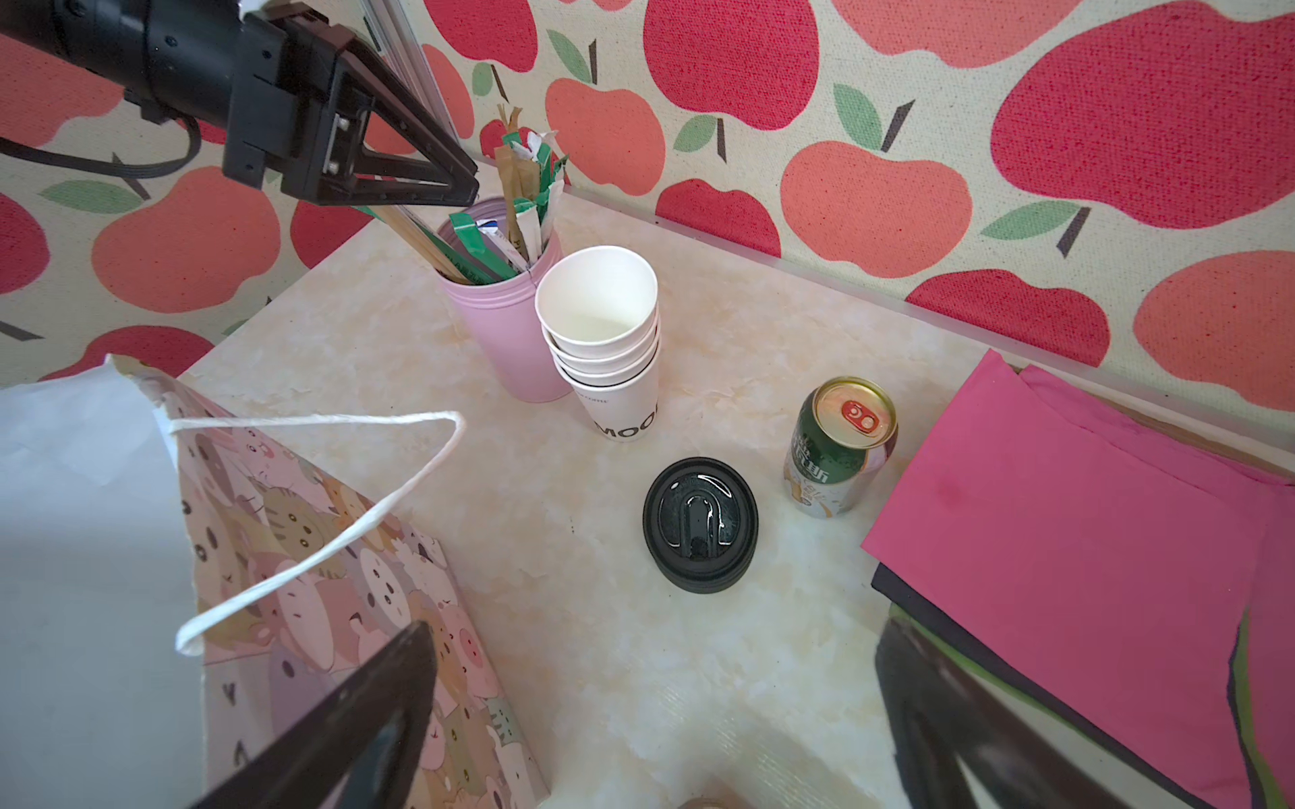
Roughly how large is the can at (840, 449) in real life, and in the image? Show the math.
Actual size ≈ 11.6 cm
Edges: (819, 517), (862, 379)
Apparent size = √((862 − 819)² + (517 − 379)²) = 145 px
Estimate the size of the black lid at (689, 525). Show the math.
Actual size ≈ 8.6 cm
Edges: (643, 525), (757, 525)
Apparent size = 757 − 643 = 114 px
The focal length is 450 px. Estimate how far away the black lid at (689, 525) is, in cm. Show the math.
Distance = focal length × actual size ÷ apparent size = 450 × 8.6 ÷ 114 = 33.9 cm
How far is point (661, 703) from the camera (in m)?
0.33
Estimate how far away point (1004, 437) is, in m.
0.34
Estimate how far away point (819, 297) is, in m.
0.51
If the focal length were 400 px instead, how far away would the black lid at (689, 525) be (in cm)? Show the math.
Distance = focal length × actual size ÷ apparent size = 400 × 8.6 ÷ 114 = 30.2 cm
